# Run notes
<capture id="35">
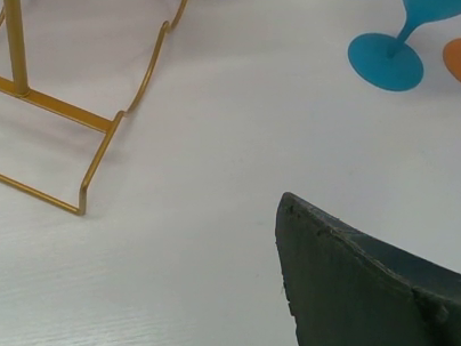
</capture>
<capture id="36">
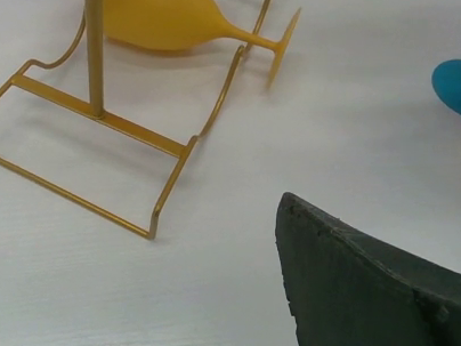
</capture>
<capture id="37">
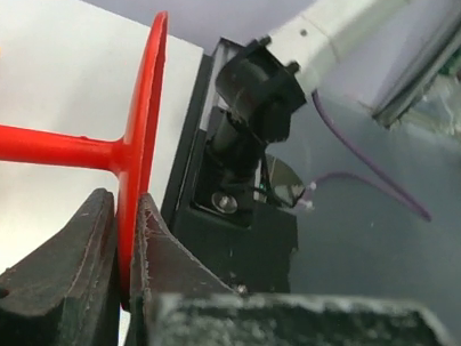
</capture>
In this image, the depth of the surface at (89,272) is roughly 8 cm.
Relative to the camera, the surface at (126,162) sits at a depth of 12 cm.
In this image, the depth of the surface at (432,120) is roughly 94 cm.
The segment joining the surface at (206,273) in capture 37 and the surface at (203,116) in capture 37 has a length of 59 cm.
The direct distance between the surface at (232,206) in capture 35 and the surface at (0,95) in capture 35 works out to 22 cm.
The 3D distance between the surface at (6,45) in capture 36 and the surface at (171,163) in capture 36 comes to 20 cm.
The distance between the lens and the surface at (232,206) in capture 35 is 39 cm.
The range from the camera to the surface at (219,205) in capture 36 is 39 cm.
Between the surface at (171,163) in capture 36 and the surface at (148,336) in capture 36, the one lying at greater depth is the surface at (171,163) in capture 36.
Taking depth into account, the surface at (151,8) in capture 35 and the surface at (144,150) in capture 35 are 17 cm apart.
